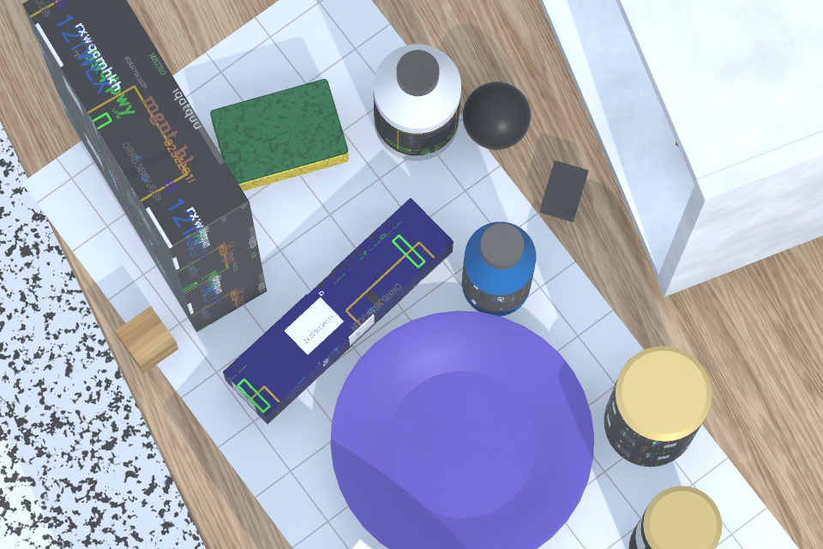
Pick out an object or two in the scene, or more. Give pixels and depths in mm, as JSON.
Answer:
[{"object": "bottle", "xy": [498, 268], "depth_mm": 2057}, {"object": "box", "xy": [339, 310], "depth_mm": 2127}]

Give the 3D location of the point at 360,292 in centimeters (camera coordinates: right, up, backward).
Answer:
(-3.7, -1.3, -213.0)

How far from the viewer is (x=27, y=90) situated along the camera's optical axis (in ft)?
7.21

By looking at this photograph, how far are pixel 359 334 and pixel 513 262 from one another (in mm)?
155

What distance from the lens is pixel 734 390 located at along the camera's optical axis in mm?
2154

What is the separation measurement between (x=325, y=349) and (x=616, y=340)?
21.4 centimetres

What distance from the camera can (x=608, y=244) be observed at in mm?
2177

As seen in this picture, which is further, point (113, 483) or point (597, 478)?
point (113, 483)

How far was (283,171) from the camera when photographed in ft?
7.09

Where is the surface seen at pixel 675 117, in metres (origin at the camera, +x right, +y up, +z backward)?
(0.168, 0.100, -1.894)

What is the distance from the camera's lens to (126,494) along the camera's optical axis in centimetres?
277.9

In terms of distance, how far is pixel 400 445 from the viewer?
7.017ft

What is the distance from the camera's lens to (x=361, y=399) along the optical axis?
2134 millimetres

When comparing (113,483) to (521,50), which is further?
(113,483)

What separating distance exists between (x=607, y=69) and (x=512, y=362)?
23.0 centimetres

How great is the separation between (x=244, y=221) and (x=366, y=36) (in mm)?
312

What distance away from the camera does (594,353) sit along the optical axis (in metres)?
2.16

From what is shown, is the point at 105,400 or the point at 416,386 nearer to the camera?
the point at 416,386
